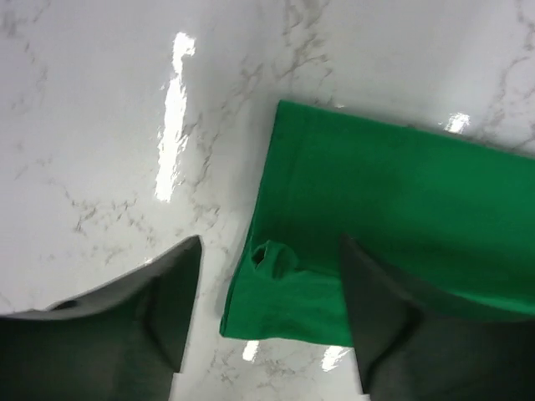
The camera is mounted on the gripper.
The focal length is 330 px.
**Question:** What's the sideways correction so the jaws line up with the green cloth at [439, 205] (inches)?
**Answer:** With respect to the gripper tips, the lateral displacement of the green cloth at [439, 205] is 4.5 in right.

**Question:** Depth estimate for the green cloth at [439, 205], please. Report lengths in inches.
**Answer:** The range from the camera to the green cloth at [439, 205] is 8.6 in.

